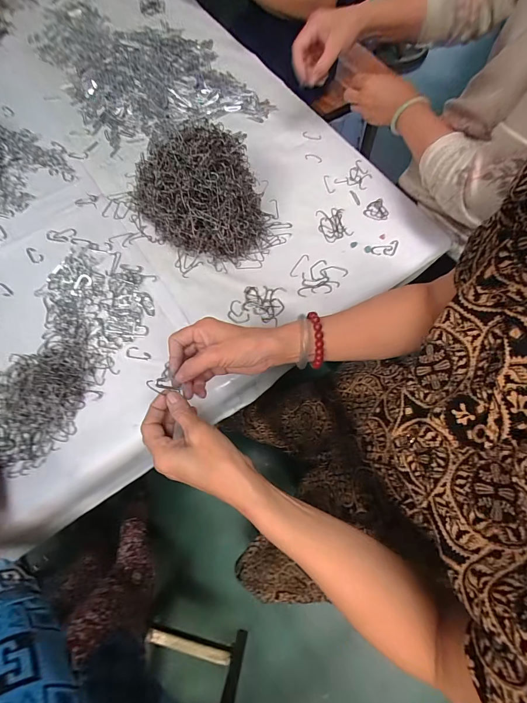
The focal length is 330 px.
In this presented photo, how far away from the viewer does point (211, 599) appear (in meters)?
1.025

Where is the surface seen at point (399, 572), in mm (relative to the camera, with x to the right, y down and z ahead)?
(118, 191, 284)

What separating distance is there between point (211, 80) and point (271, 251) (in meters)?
0.395

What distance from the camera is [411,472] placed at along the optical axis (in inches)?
12.20

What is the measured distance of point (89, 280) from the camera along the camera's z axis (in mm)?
504

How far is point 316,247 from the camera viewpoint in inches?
21.46

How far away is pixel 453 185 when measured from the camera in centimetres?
44.5

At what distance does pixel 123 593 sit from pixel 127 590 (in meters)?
0.019

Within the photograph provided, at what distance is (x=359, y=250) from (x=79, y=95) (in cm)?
60.6

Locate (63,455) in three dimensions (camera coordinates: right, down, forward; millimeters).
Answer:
(-256, 133, 420)

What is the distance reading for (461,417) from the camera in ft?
0.870

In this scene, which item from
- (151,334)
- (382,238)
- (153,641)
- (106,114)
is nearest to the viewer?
(151,334)

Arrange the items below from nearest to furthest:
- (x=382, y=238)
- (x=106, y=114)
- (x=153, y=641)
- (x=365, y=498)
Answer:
(x=365, y=498), (x=382, y=238), (x=106, y=114), (x=153, y=641)

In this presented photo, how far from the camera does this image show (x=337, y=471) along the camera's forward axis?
477 millimetres

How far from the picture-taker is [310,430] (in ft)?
1.993

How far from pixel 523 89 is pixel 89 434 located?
0.667m

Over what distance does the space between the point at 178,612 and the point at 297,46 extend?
1.363m

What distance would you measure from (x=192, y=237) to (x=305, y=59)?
35.2cm

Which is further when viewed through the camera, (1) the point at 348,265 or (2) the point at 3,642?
(1) the point at 348,265

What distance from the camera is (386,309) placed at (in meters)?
0.373

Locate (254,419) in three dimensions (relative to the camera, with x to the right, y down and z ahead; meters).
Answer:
(-0.022, 0.161, 0.782)

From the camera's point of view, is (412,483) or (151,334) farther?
(151,334)

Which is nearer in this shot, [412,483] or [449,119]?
[412,483]
